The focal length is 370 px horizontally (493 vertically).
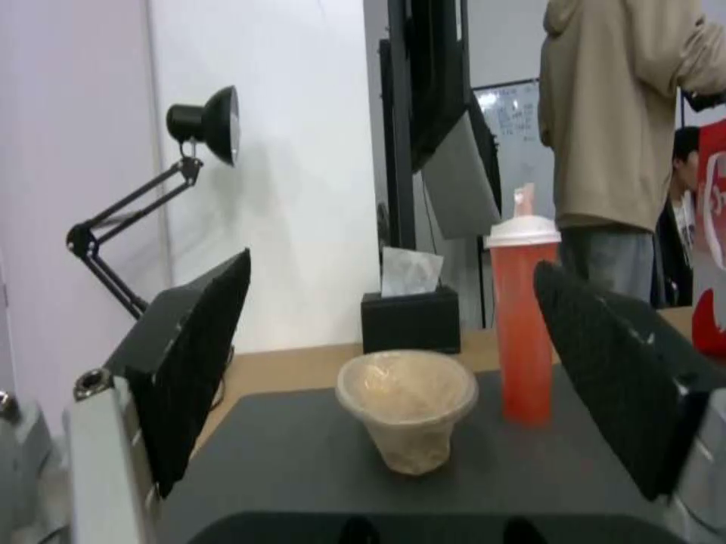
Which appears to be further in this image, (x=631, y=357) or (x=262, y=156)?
(x=262, y=156)

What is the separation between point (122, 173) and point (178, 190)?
0.263 meters

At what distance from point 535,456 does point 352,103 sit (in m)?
0.712

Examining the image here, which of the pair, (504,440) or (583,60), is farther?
(583,60)

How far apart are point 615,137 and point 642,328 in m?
1.328

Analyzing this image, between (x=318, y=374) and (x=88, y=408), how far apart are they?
0.666 metres

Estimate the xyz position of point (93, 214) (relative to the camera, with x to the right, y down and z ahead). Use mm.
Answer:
(-665, -109, 902)

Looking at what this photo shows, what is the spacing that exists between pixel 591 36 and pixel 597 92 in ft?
0.441

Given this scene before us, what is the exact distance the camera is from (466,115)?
1738mm

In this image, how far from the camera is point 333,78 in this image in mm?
895

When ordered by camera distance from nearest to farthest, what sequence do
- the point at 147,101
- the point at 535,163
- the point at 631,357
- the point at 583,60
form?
the point at 631,357 → the point at 147,101 → the point at 583,60 → the point at 535,163

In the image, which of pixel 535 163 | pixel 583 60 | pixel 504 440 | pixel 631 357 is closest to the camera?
pixel 631 357

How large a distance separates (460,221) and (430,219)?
82.0 centimetres

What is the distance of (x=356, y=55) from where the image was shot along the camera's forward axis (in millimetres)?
889

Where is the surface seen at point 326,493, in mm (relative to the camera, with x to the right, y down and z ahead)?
(-36, 173, 381)

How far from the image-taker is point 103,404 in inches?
2.71

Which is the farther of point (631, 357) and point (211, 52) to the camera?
point (211, 52)

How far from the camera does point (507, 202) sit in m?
2.786

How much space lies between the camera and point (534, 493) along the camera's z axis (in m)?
0.346

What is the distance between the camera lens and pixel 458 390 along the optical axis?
0.410m

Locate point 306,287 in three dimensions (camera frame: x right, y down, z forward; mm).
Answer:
(-136, 27, 920)

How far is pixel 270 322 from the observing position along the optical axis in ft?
3.041

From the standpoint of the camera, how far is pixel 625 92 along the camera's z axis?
1.110 meters
